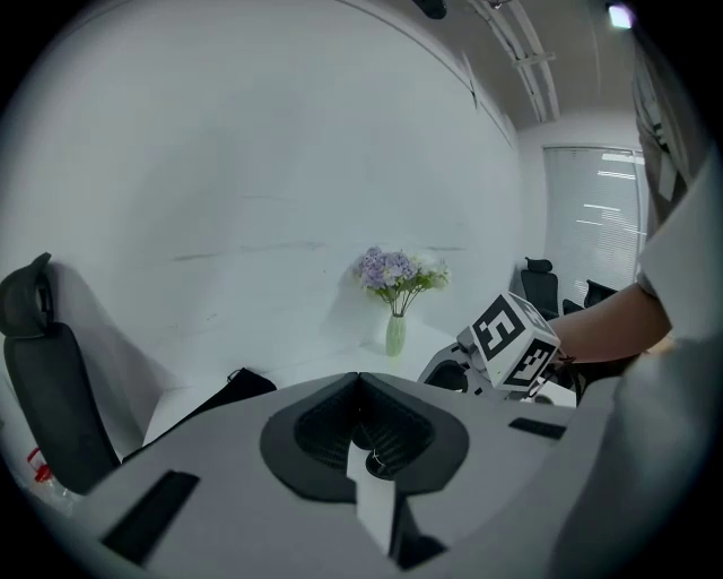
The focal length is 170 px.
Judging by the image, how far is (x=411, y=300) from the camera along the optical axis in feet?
1.973

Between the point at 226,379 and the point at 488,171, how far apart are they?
149.2 cm

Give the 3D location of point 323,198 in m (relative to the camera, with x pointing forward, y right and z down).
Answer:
(0.369, -0.085, -0.213)

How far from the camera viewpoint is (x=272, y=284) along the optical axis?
1.170 ft

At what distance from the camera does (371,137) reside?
381 mm

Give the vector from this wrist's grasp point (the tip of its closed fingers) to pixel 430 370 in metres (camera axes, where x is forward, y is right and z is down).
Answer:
(0.130, 0.103, 0.074)

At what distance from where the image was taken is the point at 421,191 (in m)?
0.520

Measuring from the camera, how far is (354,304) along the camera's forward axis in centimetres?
48.5

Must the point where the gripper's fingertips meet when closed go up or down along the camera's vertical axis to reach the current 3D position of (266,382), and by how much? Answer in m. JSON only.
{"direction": "down", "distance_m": 0.160}

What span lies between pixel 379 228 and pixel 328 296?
0.780 feet

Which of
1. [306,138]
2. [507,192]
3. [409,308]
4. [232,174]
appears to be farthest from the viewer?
[507,192]

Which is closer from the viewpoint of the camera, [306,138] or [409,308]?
[306,138]

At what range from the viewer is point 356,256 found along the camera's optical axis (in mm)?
452

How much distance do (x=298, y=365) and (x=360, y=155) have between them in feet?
1.943

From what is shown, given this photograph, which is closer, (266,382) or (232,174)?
(232,174)

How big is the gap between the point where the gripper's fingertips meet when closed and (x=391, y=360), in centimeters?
42.1

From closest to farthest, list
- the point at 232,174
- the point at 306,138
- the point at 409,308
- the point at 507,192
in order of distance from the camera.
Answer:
1. the point at 232,174
2. the point at 306,138
3. the point at 409,308
4. the point at 507,192

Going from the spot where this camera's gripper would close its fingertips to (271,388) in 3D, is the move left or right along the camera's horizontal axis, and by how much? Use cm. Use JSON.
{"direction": "left", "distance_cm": 20.4}

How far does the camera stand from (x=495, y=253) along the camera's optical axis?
98.5 centimetres

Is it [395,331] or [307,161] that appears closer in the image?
[307,161]

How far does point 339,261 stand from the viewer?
43.1 cm

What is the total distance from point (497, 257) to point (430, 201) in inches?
34.53

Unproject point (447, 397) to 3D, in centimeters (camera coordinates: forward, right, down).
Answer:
(7.0, 4.3, 5.3)

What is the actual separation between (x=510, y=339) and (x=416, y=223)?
1.634 feet

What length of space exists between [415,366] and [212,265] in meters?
0.578

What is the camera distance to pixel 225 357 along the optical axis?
0.324m

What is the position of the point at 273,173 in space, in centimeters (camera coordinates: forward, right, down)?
(29.8, -18.2, -24.4)
